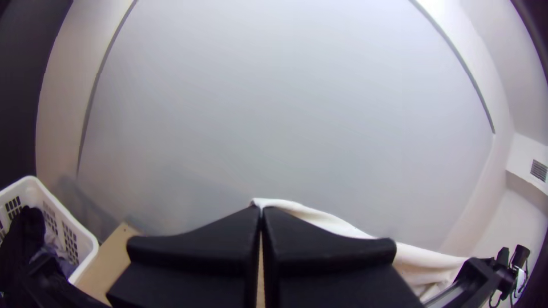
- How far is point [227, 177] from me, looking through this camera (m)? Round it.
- roughly 0.58 meters
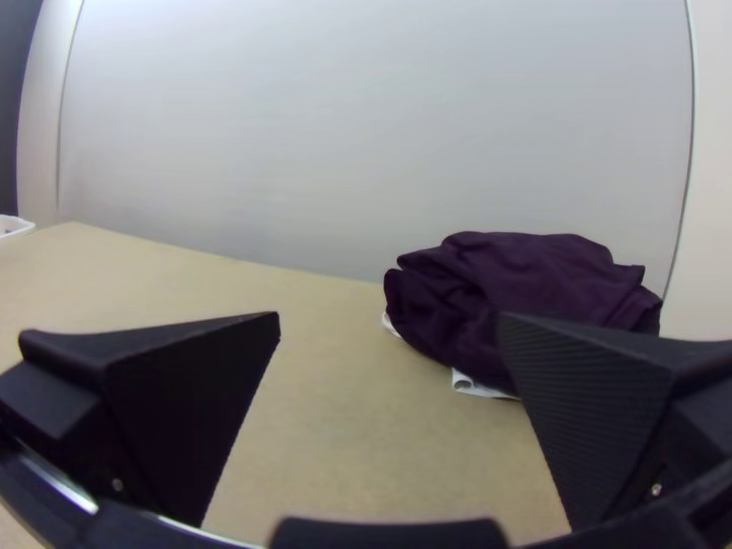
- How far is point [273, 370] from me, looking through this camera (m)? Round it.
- roughly 0.33 meters
